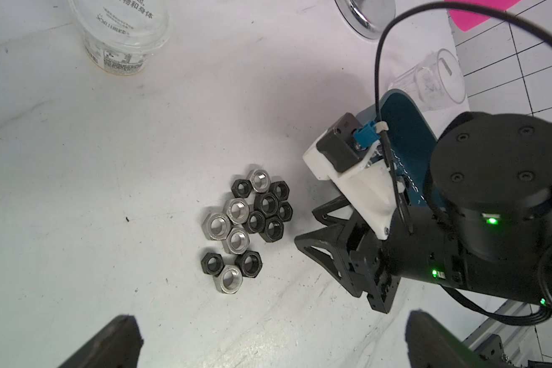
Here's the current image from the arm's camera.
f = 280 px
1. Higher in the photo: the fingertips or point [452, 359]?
the fingertips
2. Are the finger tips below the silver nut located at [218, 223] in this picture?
yes
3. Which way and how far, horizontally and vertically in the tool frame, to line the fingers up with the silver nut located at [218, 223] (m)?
0.044 left, 0.083 down
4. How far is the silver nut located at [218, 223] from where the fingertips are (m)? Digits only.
0.184
